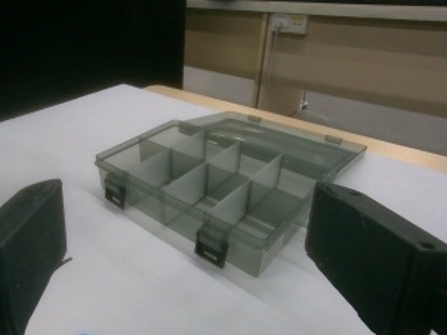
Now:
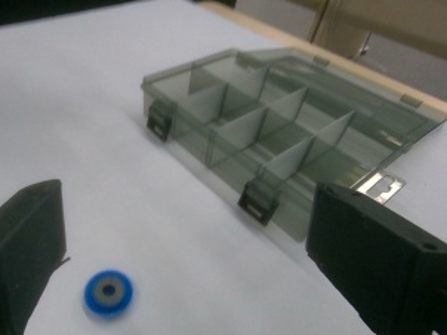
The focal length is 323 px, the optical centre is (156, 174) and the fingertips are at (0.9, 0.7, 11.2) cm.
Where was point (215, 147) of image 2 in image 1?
[166, 205]
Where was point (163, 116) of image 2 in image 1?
[117, 186]
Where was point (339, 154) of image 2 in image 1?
[282, 194]
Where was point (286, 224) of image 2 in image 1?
[241, 263]
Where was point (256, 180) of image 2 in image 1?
[205, 226]
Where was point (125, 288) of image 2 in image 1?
out of view
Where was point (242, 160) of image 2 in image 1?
[193, 213]
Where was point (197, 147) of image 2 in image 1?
[153, 208]
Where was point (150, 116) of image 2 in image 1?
[106, 188]
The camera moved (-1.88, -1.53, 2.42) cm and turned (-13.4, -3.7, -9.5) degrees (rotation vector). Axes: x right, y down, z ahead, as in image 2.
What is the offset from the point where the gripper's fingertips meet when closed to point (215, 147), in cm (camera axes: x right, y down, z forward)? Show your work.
Match in image 1: (166, 205)
Lens distortion: small
Corrected for the turn = (166, 205) rotated by (13.4, 3.7, 9.5) degrees = (188, 132)
Disparity in x = 188 - 215 = -27 px
Pixels from centre = 188 - 156 = 32 px
Depth = (focal length * move right - pixels from centre * move ahead) / disparity = (323 * (-1.88) - 32 * 2.42) / (-27) = (-607.24 - 77.44) / (-27) = -684.68 / (-27) = 25.4 cm
Right of the camera = (x - centre x) * depth / focal length = (215 - 156) * 25.4 / 323 = 4.6 cm
Down from the camera = (y - centre y) * depth / focal length = (147 - 174) * 25.4 / 323 = -2.1 cm
Offset = (right, down, depth) - fingertips = (4.6, -2.1, 25.4) - (0.9, 0.7, 11.2) = (3.7, -2.8, 14.2) cm
Between the fingers? no
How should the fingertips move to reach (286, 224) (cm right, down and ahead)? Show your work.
Match in image 1: (241, 263)
Lens distortion: small
Corrected for the turn = (241, 263) rotated by (13.4, 3.7, 9.5) degrees = (250, 201)
Disparity in x = 250 - 286 = -36 px
Pixels from centre = 250 - 156 = 94 px
Depth = (focal length * move right - pixels from centre * move ahead) / disparity = (323 * (-1.88) - 94 * 2.42) / (-36) = (-607.24 - 227.48) / (-36) = -834.72 / (-36) = 23.2 cm
Right of the camera = (x - centre x) * depth / focal length = (286 - 156) * 23.2 / 323 = 9.3 cm
Down from the camera = (y - centre y) * depth / focal length = (224 - 174) * 23.2 / 323 = 3.6 cm
Offset = (right, down, depth) - fingertips = (9.3, 3.6, 23.2) - (0.9, 0.7, 11.2) = (8.4, 2.9, 12.0) cm
Between the fingers? no
